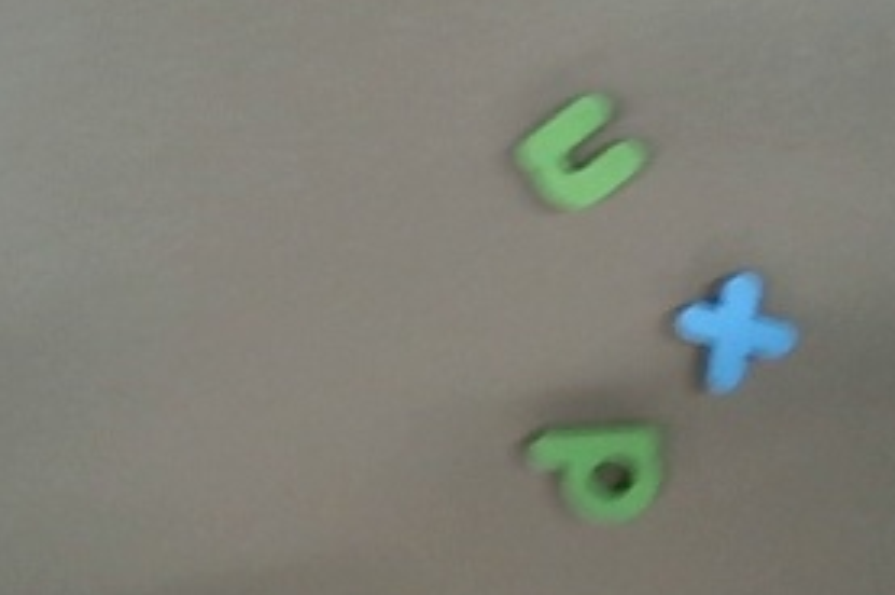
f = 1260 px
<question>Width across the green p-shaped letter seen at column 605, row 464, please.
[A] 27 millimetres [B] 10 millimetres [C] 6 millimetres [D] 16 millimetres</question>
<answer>[A] 27 millimetres</answer>
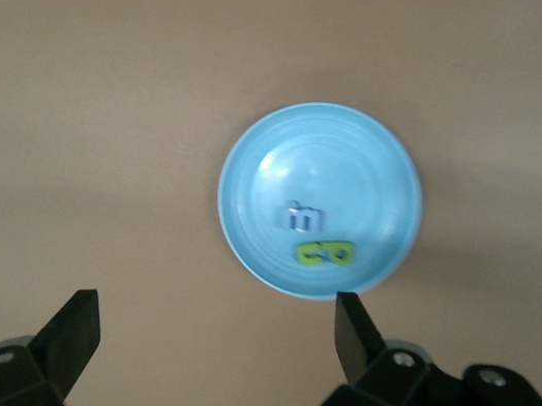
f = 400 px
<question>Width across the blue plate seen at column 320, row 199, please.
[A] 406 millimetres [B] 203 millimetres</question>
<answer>[B] 203 millimetres</answer>
